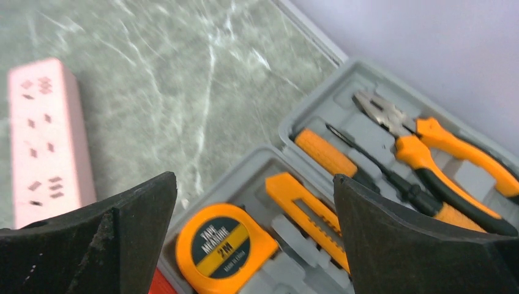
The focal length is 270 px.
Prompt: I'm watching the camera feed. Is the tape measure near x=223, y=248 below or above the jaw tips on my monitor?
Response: below

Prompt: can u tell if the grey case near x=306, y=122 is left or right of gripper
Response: right

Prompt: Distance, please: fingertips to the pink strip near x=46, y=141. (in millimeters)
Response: 179

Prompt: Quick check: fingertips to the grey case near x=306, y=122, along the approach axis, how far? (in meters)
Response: 0.085

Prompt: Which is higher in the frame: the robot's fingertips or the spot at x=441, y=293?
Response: the robot's fingertips

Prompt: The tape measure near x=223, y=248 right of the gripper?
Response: no

